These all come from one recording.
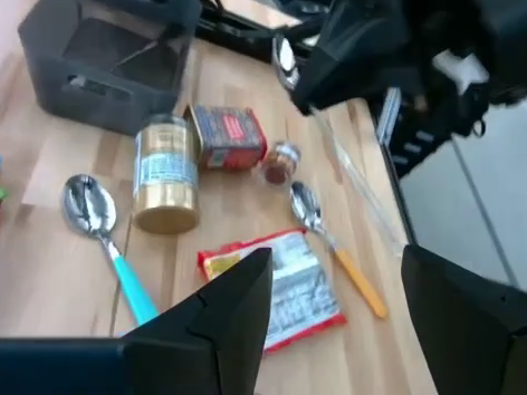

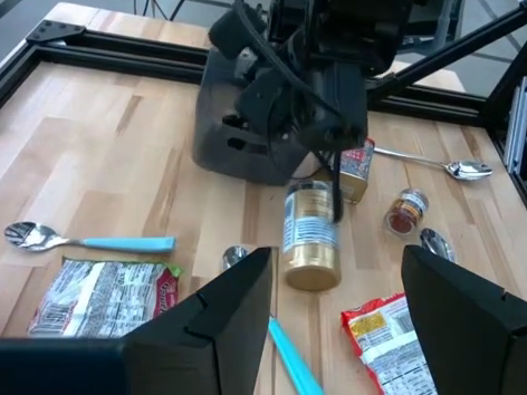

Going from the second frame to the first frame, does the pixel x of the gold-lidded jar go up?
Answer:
no
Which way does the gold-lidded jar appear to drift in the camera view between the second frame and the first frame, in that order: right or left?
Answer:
left
